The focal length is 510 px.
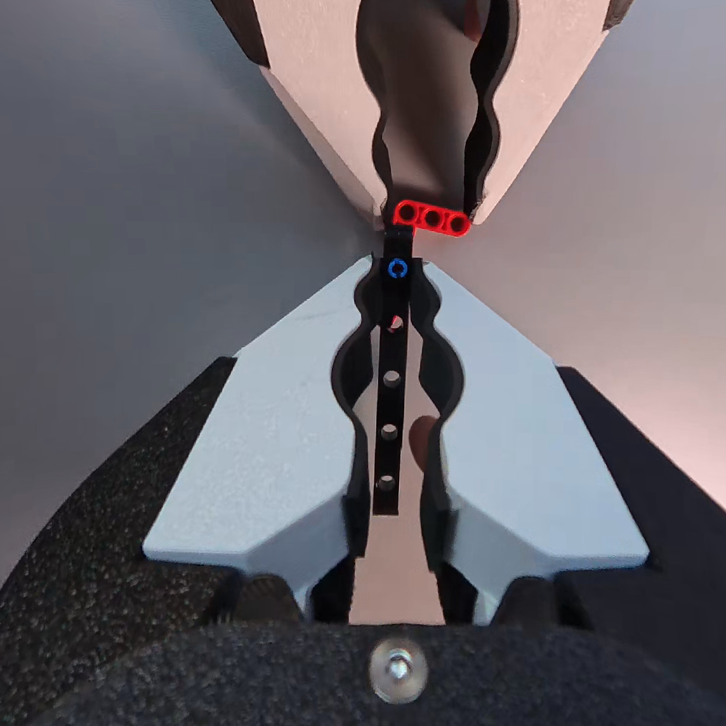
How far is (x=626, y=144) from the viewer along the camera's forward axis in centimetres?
14.9

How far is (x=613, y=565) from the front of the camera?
0.209 feet

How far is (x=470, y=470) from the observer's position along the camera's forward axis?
0.075 m

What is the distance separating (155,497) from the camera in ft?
0.246

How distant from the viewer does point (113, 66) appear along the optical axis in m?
0.148

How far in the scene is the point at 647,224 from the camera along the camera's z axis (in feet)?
0.511

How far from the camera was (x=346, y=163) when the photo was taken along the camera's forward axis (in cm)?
12.0

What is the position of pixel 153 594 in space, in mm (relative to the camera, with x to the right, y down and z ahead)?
(-24, 26, 65)

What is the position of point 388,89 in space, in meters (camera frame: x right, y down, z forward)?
(0.008, -0.084, 0.147)

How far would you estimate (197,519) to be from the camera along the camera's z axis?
72 mm

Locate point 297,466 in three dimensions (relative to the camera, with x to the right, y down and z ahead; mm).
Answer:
(-9, 14, 78)

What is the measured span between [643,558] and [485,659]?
0.026 metres

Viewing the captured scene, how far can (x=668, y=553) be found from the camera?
6.4 centimetres
